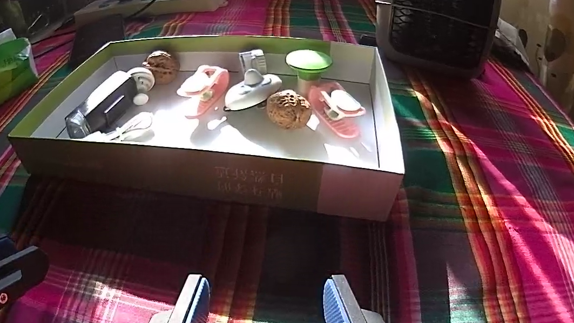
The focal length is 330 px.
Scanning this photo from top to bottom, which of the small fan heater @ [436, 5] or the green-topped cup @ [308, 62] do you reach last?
the green-topped cup

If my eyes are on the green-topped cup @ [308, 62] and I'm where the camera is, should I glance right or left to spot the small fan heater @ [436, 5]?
right

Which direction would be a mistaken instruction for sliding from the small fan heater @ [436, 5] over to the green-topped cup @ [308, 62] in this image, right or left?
right

